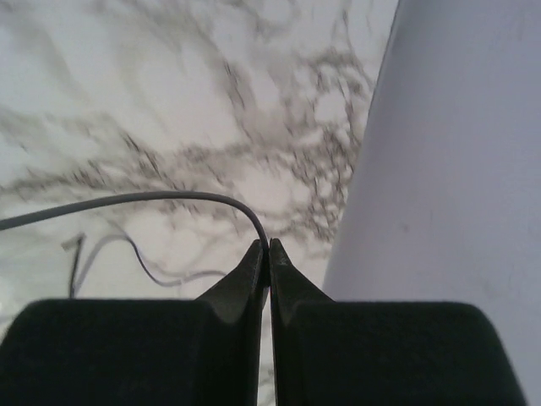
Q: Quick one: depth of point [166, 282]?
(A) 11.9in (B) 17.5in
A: A
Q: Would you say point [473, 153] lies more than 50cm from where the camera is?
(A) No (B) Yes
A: A
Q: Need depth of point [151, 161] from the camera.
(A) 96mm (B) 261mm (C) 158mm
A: B
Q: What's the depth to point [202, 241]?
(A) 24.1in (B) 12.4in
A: B
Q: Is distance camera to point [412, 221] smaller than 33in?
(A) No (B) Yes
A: B
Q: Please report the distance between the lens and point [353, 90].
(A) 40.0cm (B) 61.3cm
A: A
